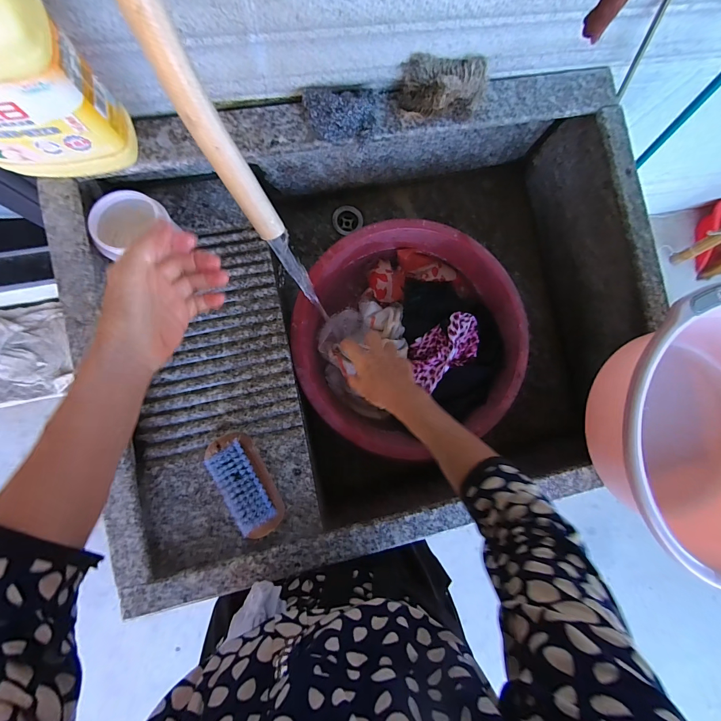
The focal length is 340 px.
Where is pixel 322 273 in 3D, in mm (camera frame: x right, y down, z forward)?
(-60, -138, 536)

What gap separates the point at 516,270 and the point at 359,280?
0.35 m

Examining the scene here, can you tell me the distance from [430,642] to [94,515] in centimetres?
28.3

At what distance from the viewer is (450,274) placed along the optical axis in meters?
0.60

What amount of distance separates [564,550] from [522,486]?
6.0 centimetres

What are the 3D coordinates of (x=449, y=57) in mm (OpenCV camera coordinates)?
(112, -381, 427)

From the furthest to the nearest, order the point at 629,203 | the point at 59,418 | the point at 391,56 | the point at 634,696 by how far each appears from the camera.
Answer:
1. the point at 629,203
2. the point at 391,56
3. the point at 59,418
4. the point at 634,696

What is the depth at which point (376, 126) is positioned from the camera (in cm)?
44.7

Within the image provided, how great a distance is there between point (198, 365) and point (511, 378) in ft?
1.58

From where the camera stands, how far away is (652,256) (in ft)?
1.60

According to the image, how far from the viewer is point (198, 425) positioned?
463mm

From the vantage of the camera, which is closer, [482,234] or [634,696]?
[634,696]

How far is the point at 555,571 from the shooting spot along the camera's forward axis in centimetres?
25.6

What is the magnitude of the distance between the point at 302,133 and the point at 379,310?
0.906ft

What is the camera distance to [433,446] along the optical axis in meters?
0.38

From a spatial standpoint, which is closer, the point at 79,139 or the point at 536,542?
the point at 536,542

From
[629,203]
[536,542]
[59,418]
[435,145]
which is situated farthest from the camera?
[435,145]

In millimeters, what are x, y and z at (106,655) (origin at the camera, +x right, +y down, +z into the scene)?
(-818, 948, 1092)

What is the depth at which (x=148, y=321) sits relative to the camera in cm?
26.1

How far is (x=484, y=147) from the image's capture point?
61.8 centimetres

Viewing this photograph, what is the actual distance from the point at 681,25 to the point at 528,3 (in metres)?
0.26

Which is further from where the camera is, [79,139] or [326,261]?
[326,261]

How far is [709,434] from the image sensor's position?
1.682 ft
